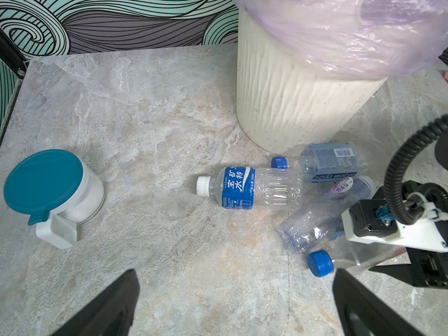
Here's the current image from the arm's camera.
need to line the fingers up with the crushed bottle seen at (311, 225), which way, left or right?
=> right
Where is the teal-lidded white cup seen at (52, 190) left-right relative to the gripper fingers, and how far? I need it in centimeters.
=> left 22.9 cm
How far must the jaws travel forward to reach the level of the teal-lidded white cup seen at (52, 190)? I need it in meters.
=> around 0.153 m
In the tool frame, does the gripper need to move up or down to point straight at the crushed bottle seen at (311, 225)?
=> down
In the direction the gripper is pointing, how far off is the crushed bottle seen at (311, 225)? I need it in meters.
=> around 0.158 m
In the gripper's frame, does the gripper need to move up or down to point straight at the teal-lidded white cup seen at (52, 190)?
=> down
